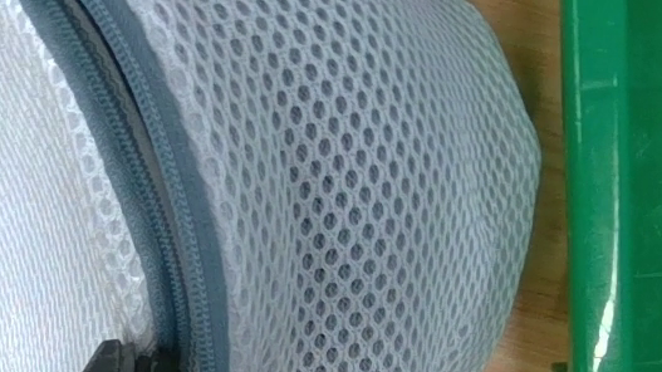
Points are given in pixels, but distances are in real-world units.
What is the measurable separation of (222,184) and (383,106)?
45mm

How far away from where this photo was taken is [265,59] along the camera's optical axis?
138 mm

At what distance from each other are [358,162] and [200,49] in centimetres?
4.1

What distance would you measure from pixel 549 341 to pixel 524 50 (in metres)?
0.083

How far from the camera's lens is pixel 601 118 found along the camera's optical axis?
0.618 ft

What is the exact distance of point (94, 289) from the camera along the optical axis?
136 mm

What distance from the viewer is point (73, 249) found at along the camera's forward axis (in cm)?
13.7

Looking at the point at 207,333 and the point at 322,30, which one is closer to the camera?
the point at 207,333

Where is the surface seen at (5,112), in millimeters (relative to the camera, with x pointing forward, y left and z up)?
(137, 57, 14)

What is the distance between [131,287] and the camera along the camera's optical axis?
0.410 ft

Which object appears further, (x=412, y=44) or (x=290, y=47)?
(x=412, y=44)

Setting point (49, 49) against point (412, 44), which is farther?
point (412, 44)

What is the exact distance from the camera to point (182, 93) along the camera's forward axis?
0.122 m

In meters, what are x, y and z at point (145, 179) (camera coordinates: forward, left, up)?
(0.122, 0.028, 0.001)

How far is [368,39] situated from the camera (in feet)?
0.524

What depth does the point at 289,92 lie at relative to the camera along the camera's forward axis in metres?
0.142

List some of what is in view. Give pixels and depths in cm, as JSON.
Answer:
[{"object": "bag", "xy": [347, 137], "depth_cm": 15.2}]

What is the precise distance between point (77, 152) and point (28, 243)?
0.034m
